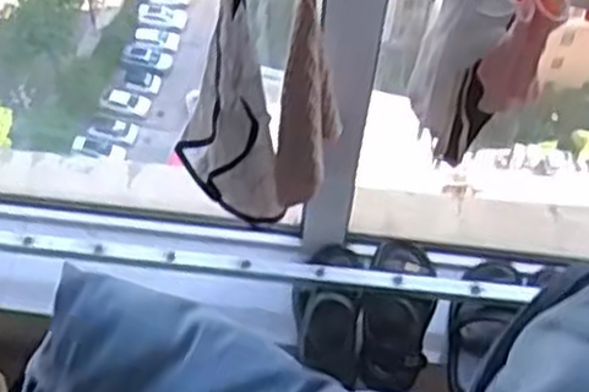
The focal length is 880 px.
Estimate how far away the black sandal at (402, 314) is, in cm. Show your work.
Opposite edges: (410, 241), (384, 391)
True span ≈ 24.8 cm
Span in pixels = √((410 - 384)² + (391 - 241)²) = 152 px
Depth = focal length × true span / span in pixels = 880 × 24.8 / 152 = 143.6 cm
